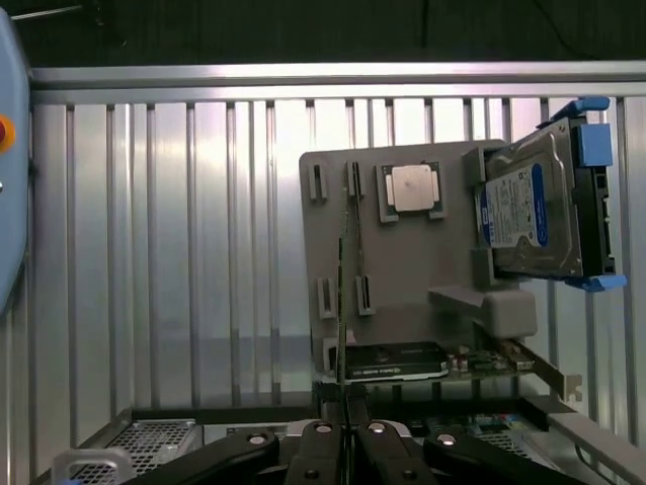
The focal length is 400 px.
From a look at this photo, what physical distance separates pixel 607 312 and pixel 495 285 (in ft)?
0.487

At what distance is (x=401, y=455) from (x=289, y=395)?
31.6 centimetres

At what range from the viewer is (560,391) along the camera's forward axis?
275 millimetres

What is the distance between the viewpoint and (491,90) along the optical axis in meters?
0.406

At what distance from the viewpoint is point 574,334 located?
1.312 ft

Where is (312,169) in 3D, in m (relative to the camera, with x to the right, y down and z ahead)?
(-0.010, -0.068, 0.376)

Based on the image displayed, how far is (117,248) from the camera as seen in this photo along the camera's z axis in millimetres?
390

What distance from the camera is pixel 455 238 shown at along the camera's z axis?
1.282 feet

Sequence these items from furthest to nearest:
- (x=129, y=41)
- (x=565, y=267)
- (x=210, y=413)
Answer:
(x=129, y=41), (x=210, y=413), (x=565, y=267)

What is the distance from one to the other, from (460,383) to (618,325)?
0.572ft

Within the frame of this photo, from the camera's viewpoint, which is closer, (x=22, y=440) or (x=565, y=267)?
(x=565, y=267)

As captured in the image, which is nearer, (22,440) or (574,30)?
(22,440)

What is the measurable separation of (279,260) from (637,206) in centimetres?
37.1

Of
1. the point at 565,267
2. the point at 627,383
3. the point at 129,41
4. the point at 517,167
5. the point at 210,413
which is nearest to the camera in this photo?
the point at 565,267

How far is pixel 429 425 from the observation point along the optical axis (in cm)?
35.9

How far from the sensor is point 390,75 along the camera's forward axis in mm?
403

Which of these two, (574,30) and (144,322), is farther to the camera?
(574,30)

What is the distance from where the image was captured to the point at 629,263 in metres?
0.405

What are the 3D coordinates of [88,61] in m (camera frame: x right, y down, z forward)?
(-0.732, -0.567, 1.238)

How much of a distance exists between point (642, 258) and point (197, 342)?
459 millimetres

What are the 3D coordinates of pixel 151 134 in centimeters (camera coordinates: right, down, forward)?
(-17.1, -10.8, 39.6)

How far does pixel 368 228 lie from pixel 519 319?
172 mm

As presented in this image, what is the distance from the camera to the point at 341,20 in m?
1.270
